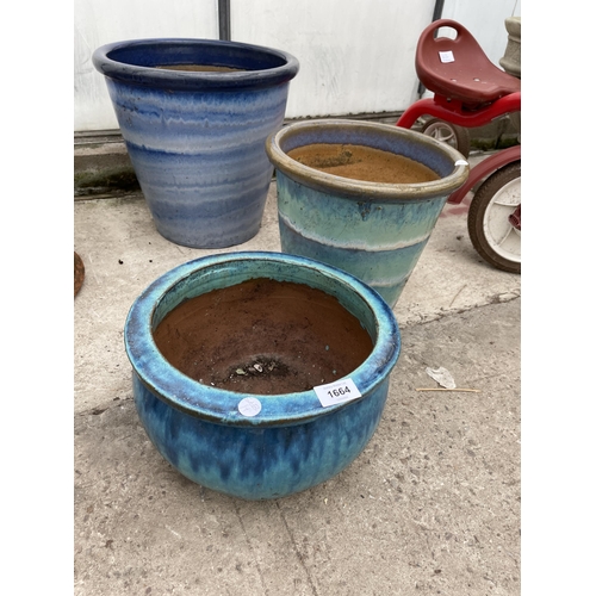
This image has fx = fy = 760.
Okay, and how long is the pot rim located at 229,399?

About 33.0 centimeters.

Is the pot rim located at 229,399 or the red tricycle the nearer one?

The pot rim.

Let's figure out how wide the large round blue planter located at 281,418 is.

About 31.4 centimeters.

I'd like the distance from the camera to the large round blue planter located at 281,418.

About 87.2 centimeters.

